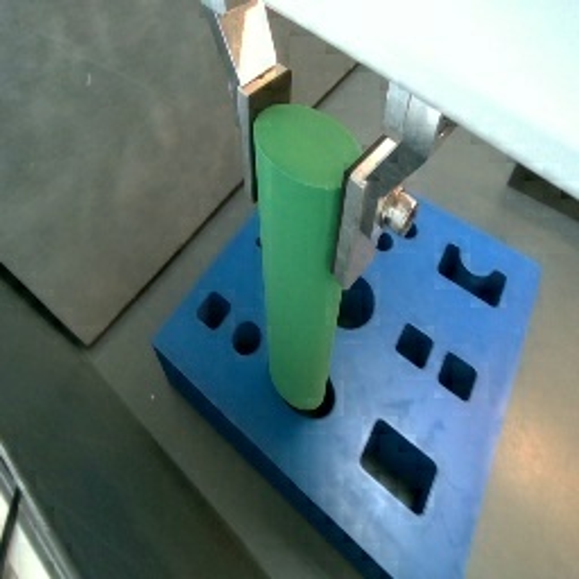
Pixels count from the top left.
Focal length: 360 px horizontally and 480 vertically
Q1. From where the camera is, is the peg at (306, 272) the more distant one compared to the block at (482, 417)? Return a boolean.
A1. False

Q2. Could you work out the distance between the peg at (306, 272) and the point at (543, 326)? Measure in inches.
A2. 11.6 inches.

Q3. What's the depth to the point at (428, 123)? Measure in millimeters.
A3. 93 millimeters.

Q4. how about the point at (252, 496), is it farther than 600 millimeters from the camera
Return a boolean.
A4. False

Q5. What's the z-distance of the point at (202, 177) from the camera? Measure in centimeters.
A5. 38.1 centimeters.

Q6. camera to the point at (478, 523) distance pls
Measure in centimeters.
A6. 25.2 centimeters.

